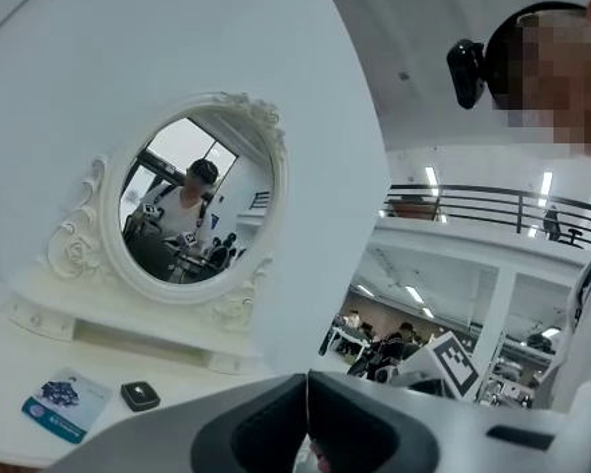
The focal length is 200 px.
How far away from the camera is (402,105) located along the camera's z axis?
3573 mm

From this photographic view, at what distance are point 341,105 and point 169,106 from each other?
75.0 cm

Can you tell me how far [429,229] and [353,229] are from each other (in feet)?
7.06

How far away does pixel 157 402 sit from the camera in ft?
0.91

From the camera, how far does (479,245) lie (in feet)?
6.65

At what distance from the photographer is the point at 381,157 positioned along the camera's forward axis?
1.20 meters

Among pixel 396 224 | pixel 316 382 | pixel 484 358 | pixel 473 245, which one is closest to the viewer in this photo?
pixel 316 382

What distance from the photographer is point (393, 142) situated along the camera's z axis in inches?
167.34

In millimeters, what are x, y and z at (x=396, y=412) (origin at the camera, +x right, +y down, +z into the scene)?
(36, 61, 50)

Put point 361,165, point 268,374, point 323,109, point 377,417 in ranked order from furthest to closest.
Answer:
point 361,165 → point 323,109 → point 268,374 → point 377,417

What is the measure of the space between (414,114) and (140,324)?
501.1 cm

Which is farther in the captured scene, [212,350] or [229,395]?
[212,350]

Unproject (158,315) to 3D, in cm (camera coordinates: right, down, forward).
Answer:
(-41.0, 21.9, 50.8)

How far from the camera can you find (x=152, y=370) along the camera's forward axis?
38.1 cm

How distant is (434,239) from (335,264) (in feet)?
7.62

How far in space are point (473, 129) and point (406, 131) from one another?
1.37 meters

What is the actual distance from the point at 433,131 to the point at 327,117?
412.1cm

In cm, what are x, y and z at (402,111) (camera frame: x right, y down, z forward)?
(213.7, -265.4, 365.9)

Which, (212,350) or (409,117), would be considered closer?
(212,350)

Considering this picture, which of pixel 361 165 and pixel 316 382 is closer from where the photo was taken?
pixel 316 382

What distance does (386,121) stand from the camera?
4007mm

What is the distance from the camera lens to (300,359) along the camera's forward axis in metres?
0.93

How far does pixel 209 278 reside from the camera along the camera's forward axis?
0.64 m
